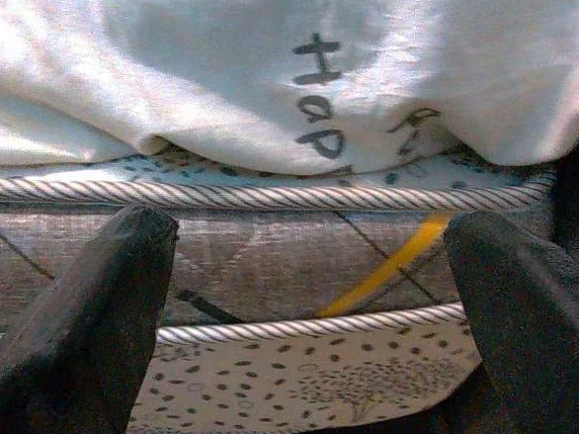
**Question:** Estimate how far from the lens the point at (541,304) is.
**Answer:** Approx. 67 mm

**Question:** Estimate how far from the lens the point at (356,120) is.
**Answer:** Approx. 163 mm

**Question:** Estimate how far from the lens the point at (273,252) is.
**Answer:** Approx. 180 mm

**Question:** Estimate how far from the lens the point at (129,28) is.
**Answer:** Approx. 144 mm

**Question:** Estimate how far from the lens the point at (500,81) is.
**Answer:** Approx. 149 mm

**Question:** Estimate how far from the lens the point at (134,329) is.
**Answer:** Approx. 76 mm

